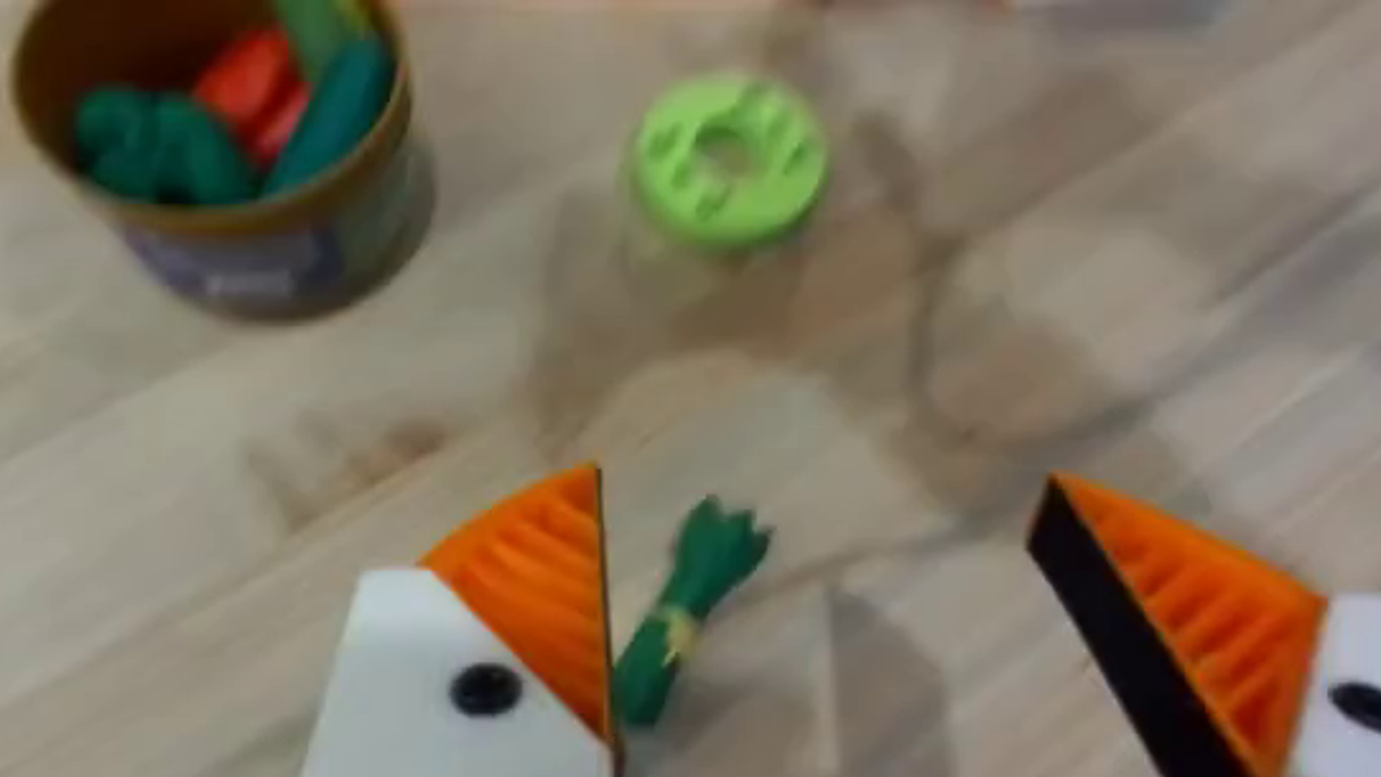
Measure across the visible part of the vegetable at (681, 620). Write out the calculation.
Real size ≈ 9.4 cm
Endpoints: (627, 730), (738, 509)
Size in pixels = √((738 − 627)² + (730 − 509)²) = 247 px
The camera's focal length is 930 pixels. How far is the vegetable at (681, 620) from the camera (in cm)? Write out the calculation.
Distance = focal length × real size ÷ size in pixels = 930 × 9.4 ÷ 247 = 35.4 cm
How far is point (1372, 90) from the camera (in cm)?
49.2
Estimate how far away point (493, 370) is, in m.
0.406
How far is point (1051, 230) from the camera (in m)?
0.448
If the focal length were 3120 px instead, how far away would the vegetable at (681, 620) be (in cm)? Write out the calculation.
Distance = focal length × real size ÷ size in pixels = 3120 × 9.4 ÷ 247 = 118.7 cm
